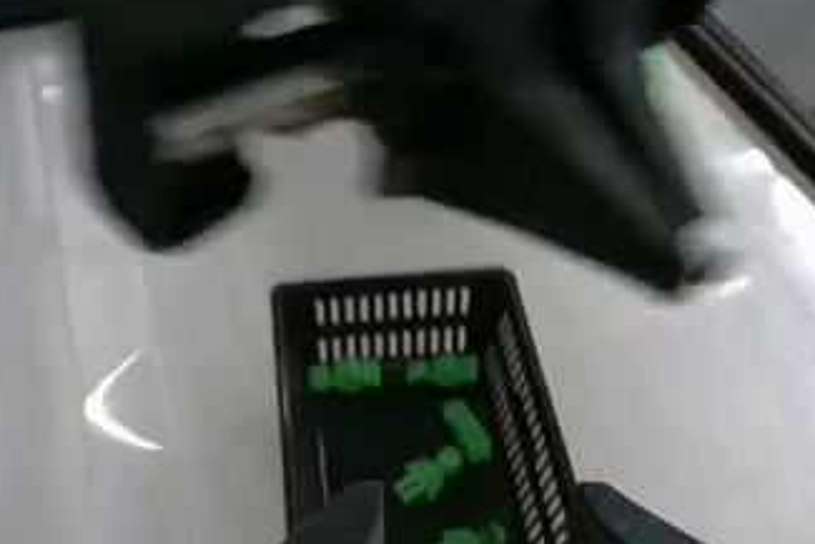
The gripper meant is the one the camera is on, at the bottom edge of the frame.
hand lateral shift for the black basket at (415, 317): left: 1.3 cm
the black basket forward offset from fingertips along the gripper's pointing direction: 28.3 cm
